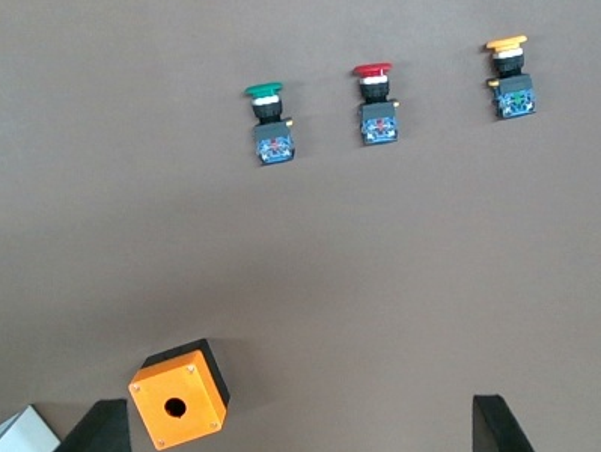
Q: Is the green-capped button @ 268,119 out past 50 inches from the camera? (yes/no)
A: No.
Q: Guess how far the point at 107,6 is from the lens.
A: 22.6 inches.
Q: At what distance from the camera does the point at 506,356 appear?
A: 25.2 inches.
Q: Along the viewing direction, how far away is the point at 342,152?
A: 23.5 inches.
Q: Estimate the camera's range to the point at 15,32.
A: 23.0 inches.
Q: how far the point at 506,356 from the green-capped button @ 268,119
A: 14.4 inches.
